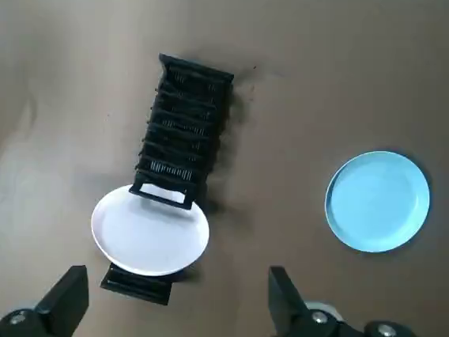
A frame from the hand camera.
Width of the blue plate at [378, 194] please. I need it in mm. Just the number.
184
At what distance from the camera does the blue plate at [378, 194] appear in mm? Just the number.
554
